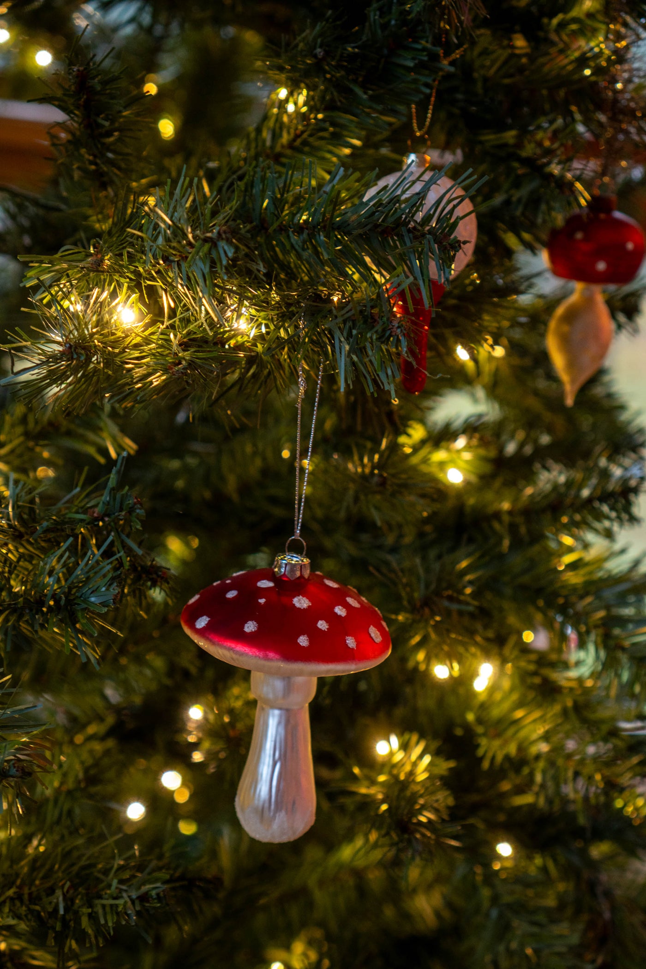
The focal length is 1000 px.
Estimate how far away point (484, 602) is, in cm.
48.7
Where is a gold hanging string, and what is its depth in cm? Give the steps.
Location: (434, 91)
Edge pixels: (415, 137), (445, 35)
Apparent size = sqrt((445 - 415)^2 + (137 - 35)^2) = 106 px
Real size: about 4.8 cm
Distance = focal length * real size / apparent size = 1000 * 4.8 / 106 = 45.3 cm
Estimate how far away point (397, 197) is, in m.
0.335
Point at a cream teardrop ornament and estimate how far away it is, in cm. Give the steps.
Location: (579, 337)
Edge pixels: (566, 406), (589, 284)
Apparent size = sqrt((589 - 566)^2 + (406 - 284)^2) = 124 px
Real size: about 6.4 cm
Distance = focal length * real size / apparent size = 1000 * 6.4 / 124 = 51.6 cm
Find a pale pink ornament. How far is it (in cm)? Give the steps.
Location: (432, 197)
Edge pixels: (406, 160), (473, 254)
Apparent size = sqrt((473 - 406)^2 + (254 - 160)^2) = 115 px
Real size: about 4.5 cm
Distance = focal length * real size / apparent size = 1000 * 4.5 / 115 = 39.1 cm
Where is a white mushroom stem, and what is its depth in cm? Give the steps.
Location: (278, 762)
Edge pixels: (274, 841), (284, 676)
Apparent size = sqrt((284 - 274)^2 + (841 - 676)^2) = 165 px
Real size: about 6.8 cm
Distance = focal length * real size / apparent size = 1000 * 6.8 / 165 = 41.2 cm
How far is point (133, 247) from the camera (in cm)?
34.4
